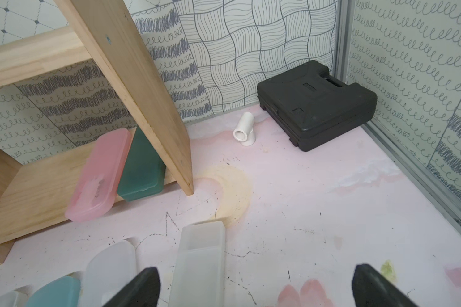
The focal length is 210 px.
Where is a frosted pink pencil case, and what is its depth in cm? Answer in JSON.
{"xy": [95, 193], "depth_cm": 36.4}
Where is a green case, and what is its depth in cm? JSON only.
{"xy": [142, 176], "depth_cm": 36.2}
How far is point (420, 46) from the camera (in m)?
0.37
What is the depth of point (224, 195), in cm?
41.6
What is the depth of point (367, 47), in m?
0.50
